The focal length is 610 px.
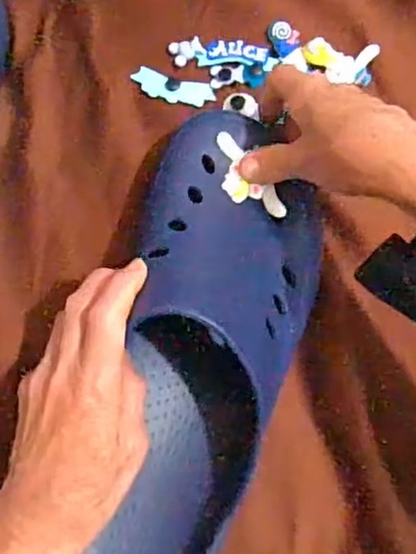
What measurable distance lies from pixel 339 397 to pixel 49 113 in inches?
11.40

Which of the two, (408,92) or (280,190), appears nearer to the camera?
(280,190)

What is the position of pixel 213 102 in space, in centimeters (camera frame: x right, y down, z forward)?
(0.4, -13.3, 45.0)

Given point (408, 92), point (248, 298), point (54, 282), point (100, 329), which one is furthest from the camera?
point (408, 92)

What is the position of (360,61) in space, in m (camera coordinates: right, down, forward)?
(0.118, -0.168, 0.463)

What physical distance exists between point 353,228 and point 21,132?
0.828ft

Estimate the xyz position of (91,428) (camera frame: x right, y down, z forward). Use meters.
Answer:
(-0.058, 0.073, 0.309)

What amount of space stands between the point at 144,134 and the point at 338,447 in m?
0.25

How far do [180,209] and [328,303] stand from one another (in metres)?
0.13

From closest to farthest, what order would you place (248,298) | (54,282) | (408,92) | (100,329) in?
(100,329), (248,298), (54,282), (408,92)

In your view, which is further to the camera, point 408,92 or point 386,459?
point 408,92

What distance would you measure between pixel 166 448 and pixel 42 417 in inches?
3.59

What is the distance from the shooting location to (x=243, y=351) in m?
0.38

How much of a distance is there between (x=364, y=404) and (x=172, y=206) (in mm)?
184

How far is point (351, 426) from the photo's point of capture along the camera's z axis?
42.1cm

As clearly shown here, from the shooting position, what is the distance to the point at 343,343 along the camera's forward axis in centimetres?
43.1

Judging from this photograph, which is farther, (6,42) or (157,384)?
(6,42)

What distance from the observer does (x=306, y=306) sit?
0.39 m

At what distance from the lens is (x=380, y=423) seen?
1.386ft

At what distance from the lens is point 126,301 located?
324 millimetres

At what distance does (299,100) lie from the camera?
343mm

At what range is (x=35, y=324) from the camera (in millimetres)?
416

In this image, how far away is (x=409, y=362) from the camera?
0.43 metres
